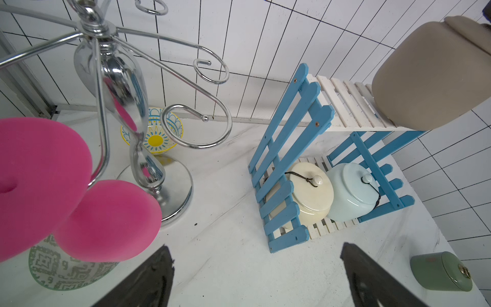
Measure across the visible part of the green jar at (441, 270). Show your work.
Real span ≈ 9.1 cm
Edges: (441, 252), (441, 290)
Span in the image = 290 - 252 = 38 px
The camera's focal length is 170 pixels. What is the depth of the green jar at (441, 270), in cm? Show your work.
Depth = focal length × real span / span in the image = 170 × 9.1 / 38 = 40.7 cm
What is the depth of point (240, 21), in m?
0.330
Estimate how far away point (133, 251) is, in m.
0.196
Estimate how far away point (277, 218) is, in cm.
33.1
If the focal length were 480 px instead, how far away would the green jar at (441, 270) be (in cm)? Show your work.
Depth = focal length × real span / span in the image = 480 × 9.1 / 38 = 114.9 cm
